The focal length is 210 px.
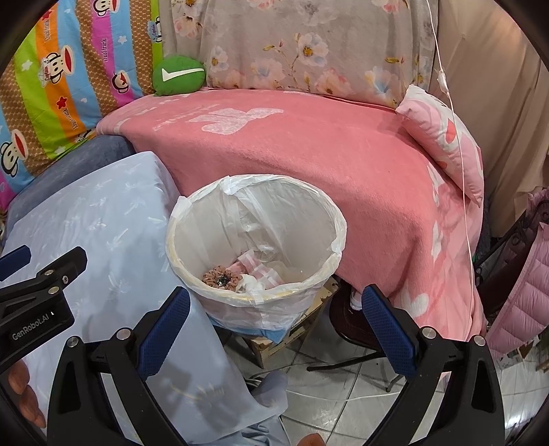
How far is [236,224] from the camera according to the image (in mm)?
416

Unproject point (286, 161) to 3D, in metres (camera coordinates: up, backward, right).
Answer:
(0.129, -0.384, 0.019)

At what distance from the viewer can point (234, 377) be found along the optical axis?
6.63 inches

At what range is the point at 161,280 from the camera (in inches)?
9.12

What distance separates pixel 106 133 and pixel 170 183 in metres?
0.697

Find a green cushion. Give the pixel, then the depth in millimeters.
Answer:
[178,75], 943 millimeters

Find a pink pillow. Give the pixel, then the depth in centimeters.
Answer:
[443, 134], 39.8 centimeters

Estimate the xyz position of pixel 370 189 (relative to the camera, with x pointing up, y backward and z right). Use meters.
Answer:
(0.070, -0.331, 0.160)

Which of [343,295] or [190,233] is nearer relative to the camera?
[190,233]

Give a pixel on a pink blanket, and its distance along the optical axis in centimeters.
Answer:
(309, 144), 42.7 centimeters

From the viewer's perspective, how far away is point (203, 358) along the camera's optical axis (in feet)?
0.572

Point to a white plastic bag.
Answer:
(256, 240)

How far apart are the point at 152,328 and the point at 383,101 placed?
100.9 centimetres

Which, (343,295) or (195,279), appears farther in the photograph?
(343,295)

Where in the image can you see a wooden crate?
(275, 343)

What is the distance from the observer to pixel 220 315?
252 millimetres

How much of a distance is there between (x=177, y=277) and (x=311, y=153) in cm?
32.7

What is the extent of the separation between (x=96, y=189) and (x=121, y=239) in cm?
24.8

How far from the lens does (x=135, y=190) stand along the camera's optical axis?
14.63 inches

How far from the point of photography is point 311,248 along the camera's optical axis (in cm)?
39.4

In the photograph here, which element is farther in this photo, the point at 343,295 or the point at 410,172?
the point at 343,295

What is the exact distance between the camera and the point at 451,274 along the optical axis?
0.420 meters
